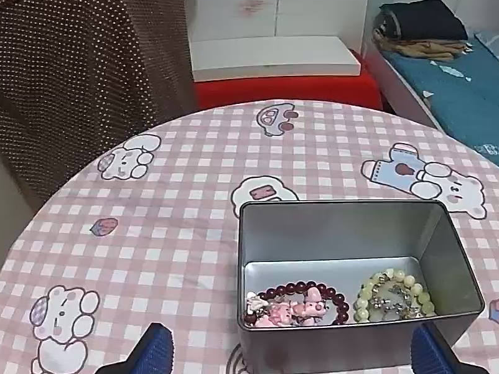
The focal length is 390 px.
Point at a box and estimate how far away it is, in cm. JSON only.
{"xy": [336, 245], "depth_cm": 29.6}
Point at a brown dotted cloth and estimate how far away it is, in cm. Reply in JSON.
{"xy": [73, 60], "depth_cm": 66.7}
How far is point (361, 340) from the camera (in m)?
0.212
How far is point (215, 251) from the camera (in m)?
0.314
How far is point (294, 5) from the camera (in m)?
1.389
